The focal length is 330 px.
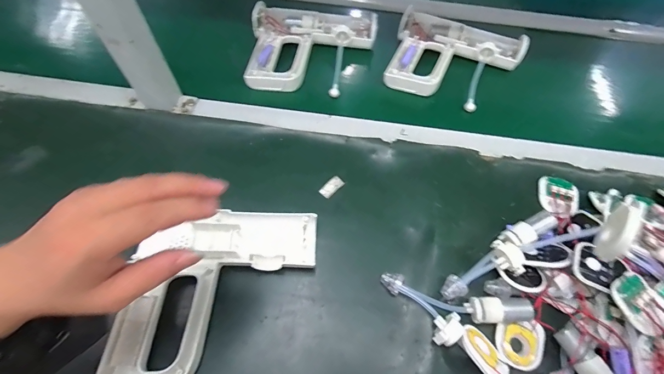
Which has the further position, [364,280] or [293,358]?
[364,280]

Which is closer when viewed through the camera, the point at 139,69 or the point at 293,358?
the point at 293,358

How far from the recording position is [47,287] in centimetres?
17.1

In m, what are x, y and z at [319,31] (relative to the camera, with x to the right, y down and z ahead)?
(-0.022, -0.279, 0.587)

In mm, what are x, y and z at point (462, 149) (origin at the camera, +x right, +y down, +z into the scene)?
(191, -55, 477)

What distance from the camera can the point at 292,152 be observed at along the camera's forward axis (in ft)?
1.523

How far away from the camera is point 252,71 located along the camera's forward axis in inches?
20.41

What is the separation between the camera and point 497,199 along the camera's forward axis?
446 millimetres

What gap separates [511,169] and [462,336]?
25.3cm

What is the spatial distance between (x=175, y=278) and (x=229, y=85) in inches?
18.00

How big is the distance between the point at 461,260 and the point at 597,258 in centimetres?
14.0

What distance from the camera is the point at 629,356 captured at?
32.1 centimetres

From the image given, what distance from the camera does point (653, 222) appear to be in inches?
15.21

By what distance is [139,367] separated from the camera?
30.9cm

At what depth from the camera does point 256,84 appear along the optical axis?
524mm

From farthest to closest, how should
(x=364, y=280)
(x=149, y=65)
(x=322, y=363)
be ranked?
(x=149, y=65) → (x=364, y=280) → (x=322, y=363)

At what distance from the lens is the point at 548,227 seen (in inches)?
15.15

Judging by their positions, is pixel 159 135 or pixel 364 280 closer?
pixel 364 280

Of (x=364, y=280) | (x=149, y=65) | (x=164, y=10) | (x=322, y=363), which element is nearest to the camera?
(x=322, y=363)

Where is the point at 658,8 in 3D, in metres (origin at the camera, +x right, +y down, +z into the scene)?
(1.004, -0.549, 1.005)

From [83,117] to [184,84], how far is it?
0.675 ft

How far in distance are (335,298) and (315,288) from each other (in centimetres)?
2.5

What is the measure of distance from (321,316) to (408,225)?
0.156 metres
